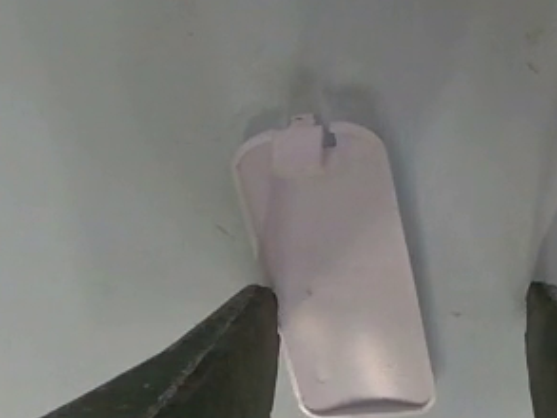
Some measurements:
estimated 3D distance, the spot at [27, 46] to the spot at [8, 367]	68 millimeters.
farther from camera (the spot at [213, 88] vs the spot at [8, 367])	The spot at [8, 367].
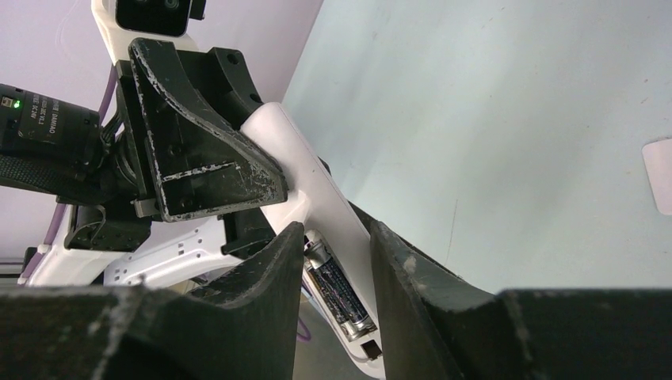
estimated 3D distance, the spot at [559, 236] to the spot at [500, 148]	106 millimeters.
farther from camera (the spot at [443, 17] vs the spot at [332, 218])	The spot at [443, 17].
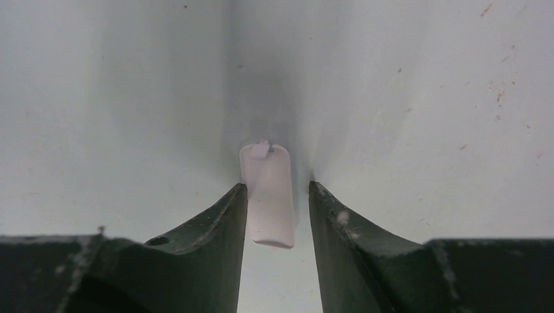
estimated 3D distance, the spot at [42, 60] to the spot at [168, 163]	69 millimeters.
farther from camera (the spot at [121, 162] vs the spot at [319, 216])	The spot at [121, 162].
